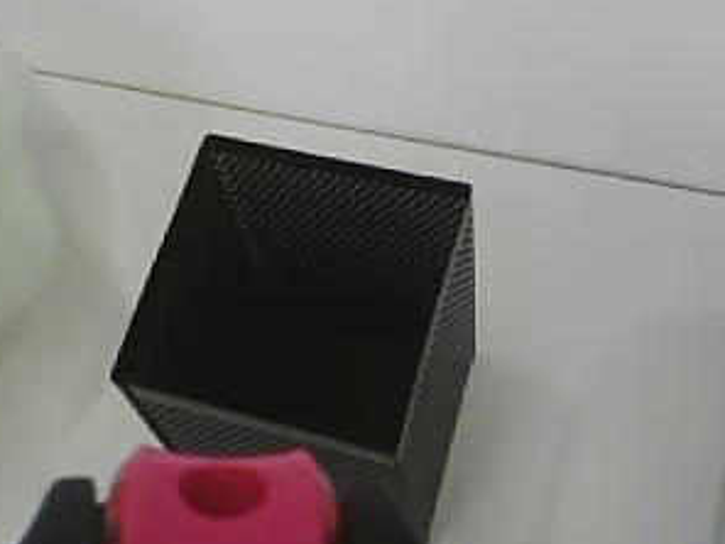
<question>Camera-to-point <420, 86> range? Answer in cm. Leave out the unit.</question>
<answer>44.4</answer>
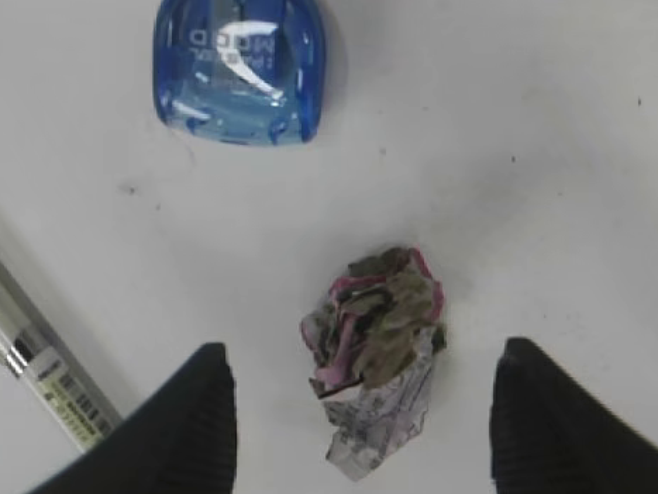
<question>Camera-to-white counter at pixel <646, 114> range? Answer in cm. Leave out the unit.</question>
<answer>15.8</answer>
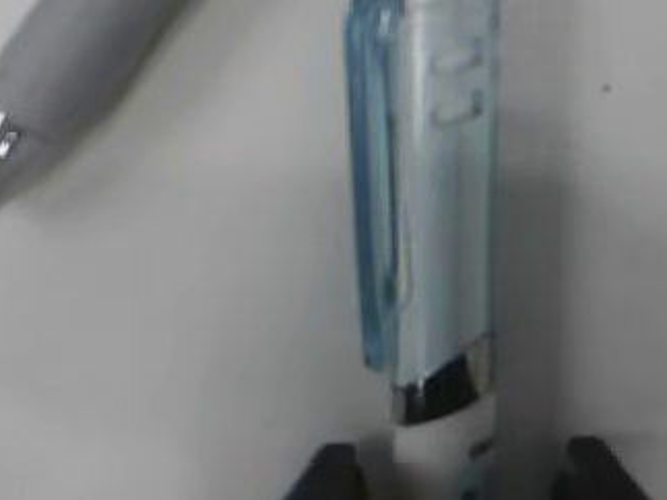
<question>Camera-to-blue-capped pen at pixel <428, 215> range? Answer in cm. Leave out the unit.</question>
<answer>10.0</answer>
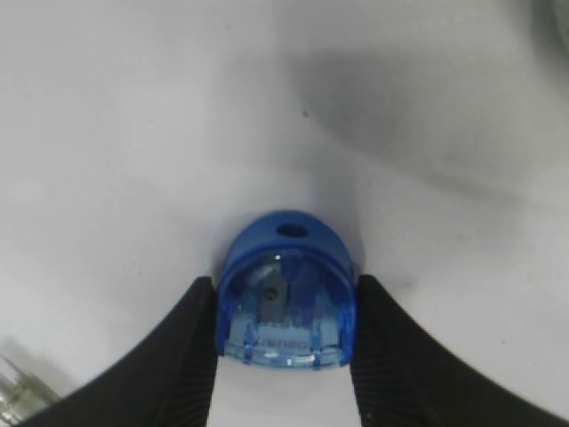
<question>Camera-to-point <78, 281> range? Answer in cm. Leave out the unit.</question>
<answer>12.3</answer>
